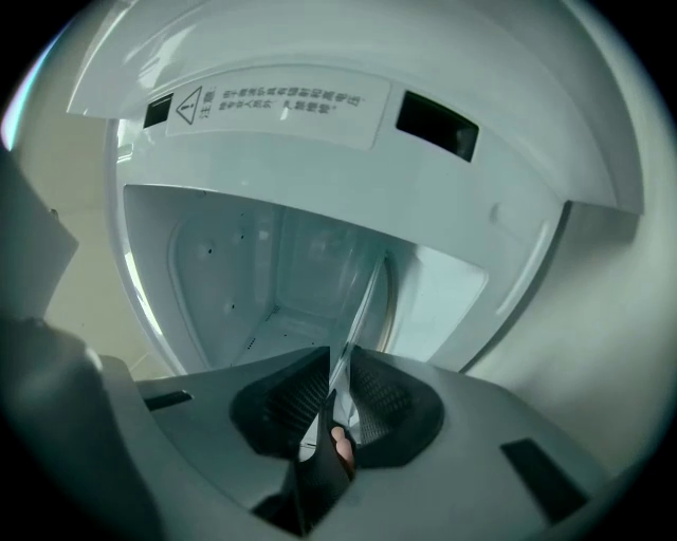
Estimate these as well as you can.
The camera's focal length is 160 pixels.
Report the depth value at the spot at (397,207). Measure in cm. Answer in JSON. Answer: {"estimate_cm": 3.8}
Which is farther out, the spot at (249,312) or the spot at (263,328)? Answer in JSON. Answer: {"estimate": "spot at (263,328)"}
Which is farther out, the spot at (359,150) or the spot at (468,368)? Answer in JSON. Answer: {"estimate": "spot at (468,368)"}
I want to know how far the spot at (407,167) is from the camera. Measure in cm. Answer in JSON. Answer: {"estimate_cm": 3.3}
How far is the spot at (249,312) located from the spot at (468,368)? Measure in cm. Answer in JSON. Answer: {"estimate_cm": 31.0}
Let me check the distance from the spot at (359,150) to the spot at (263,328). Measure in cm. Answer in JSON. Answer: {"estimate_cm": 37.5}
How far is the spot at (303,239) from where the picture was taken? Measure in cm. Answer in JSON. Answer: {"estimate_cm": 30.7}
